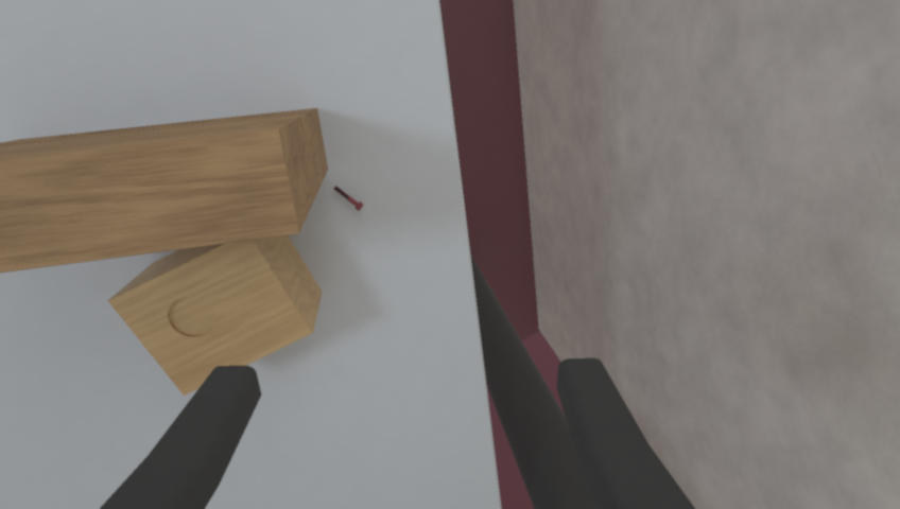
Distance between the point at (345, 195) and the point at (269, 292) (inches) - 4.0 inches
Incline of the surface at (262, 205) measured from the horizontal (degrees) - 0 degrees
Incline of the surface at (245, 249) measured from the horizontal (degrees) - 0 degrees
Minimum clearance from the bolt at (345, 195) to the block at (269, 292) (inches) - 2.0 inches
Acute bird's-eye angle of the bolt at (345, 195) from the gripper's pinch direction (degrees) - 42 degrees
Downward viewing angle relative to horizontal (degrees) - 69 degrees
